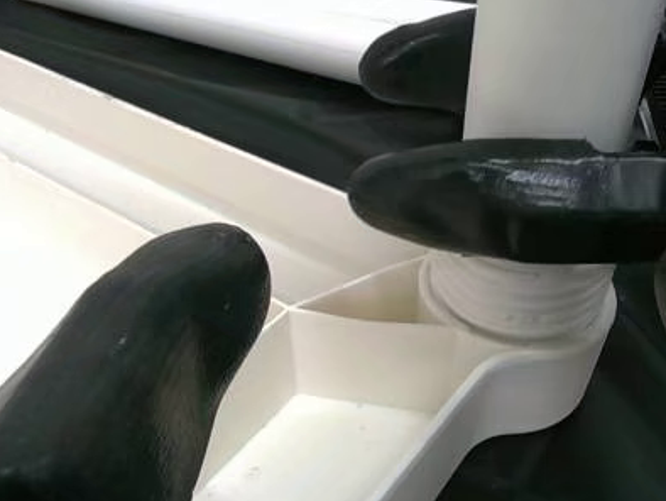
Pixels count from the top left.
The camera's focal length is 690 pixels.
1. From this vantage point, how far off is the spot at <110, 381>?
about 6.4 centimetres
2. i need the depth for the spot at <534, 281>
about 16.2 centimetres
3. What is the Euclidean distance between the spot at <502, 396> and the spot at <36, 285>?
about 16.0 centimetres
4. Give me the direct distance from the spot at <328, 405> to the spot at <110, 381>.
about 14.6 centimetres
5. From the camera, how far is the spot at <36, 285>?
about 24.5 centimetres
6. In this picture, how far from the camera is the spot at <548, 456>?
about 19.7 centimetres
